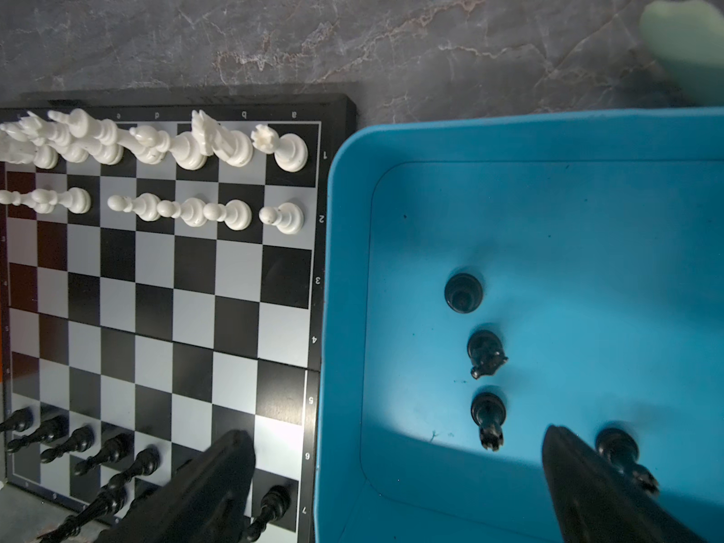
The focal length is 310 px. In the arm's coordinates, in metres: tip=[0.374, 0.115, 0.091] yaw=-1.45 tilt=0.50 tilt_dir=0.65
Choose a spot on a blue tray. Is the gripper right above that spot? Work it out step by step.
Blue tray: at (631, 235)
Spot straight below the gripper: (430, 360)
Gap right in the image ≈ 0.094 m
Gap up in the image ≈ 0.063 m
Image right, in the arm's axes = (cos(yaw), sin(yaw)) = (cos(-1.45), sin(-1.45)) = (0.121, -0.993)
Image up, in the arm's axes = (-sin(yaw), cos(yaw)) = (0.993, 0.121)
Move = gap right × image right + gap up × image up = 0.094 × (0.121, -0.993) + 0.063 × (0.993, 0.121) = (0.074, -0.086) m
Goal = tip + move = (0.374, 0.115) + (0.074, -0.086) = (0.448, 0.029) m
Distance to move = √(0.074² + (-0.086)²) = 0.113 m
Lined up (within 0.02 m)? 0.113 ≥ 0.02, so no
